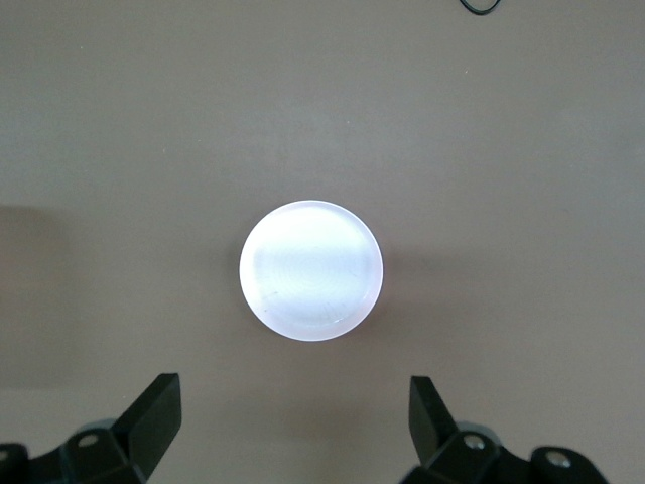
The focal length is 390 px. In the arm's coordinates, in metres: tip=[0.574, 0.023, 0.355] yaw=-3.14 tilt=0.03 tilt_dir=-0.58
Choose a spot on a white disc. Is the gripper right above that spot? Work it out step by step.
White disc: pixel (309, 262)
Going straight down, the gripper lands at: (320, 262)
Gap right in the picture ≈ -0.014 m
Gap up in the picture ≈ -0.001 m
Picture right, in the arm's axes = (cos(yaw), sin(yaw)) = (cos(-3.14), sin(-3.14)) = (-1.000, -0.002)
Picture up, in the arm's axes = (-sin(yaw), cos(yaw)) = (0.002, -1.000)
Move = gap right * picture right + gap up * picture up = -0.014 * (-1.000, -0.002) + (-0.001) * (0.002, -1.000) = (0.014, 0.001) m
Target = tip + move = (0.574, 0.023) + (0.014, 0.001) = (0.588, 0.024) m
Length of the move = sqrt(0.014^2 + 0.001^2) = 0.014 m
Lined up (within 0.02 m)? 0.014 < 0.02, so yes
